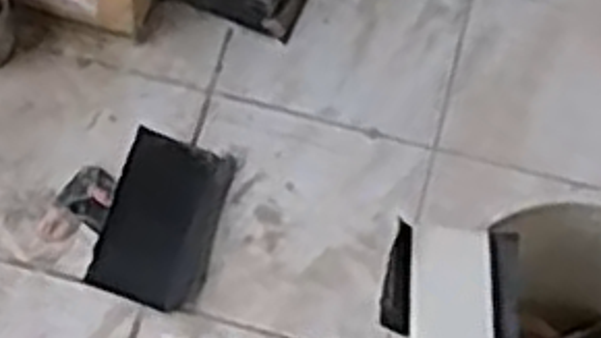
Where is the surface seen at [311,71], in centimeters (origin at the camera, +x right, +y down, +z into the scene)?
(1.5, -13.6, 177.0)

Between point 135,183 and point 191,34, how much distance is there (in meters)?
0.249

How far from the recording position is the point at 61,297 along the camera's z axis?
1604 millimetres

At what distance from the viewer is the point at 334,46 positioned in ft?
5.858

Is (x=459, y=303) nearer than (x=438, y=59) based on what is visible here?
Yes

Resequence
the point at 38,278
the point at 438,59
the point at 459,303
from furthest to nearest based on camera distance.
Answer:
the point at 438,59
the point at 38,278
the point at 459,303

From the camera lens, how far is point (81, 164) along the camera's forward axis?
1677 mm

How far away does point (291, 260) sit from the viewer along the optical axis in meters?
1.640

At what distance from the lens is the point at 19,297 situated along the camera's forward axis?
1603mm

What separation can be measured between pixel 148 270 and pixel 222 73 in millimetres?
311

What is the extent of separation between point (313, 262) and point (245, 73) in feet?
0.974

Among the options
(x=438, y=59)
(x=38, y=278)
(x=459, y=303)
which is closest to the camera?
(x=459, y=303)

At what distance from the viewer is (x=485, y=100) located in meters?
1.761

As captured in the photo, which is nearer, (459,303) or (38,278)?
(459,303)

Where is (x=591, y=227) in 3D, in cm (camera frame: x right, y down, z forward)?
(30.2, 6.1, 133.7)

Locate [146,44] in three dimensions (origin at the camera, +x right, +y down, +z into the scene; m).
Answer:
(-0.218, -0.176, 1.767)

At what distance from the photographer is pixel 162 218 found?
164.9cm

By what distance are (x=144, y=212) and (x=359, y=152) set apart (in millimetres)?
305

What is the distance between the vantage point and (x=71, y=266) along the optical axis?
64.00 inches

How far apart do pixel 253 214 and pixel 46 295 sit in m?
0.293

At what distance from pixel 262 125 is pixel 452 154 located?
0.855ft

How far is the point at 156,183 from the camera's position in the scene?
167.0 cm

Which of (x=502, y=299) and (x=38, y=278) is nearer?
(x=502, y=299)
